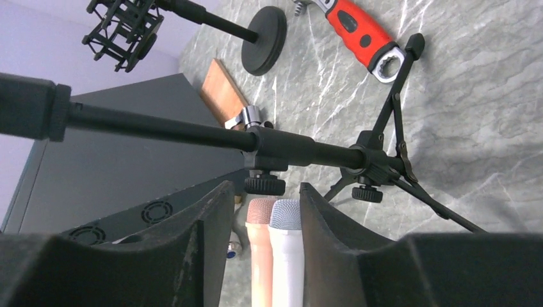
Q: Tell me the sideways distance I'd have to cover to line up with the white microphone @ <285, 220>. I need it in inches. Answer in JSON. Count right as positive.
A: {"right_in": 0.6}
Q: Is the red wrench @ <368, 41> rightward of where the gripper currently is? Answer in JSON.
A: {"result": true}
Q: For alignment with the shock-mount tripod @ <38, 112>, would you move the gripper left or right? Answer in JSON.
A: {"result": "left"}
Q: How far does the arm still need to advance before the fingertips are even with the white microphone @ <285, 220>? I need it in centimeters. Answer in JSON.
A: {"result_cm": 5.2}
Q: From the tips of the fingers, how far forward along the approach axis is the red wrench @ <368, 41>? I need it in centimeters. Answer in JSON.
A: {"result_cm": 17.6}
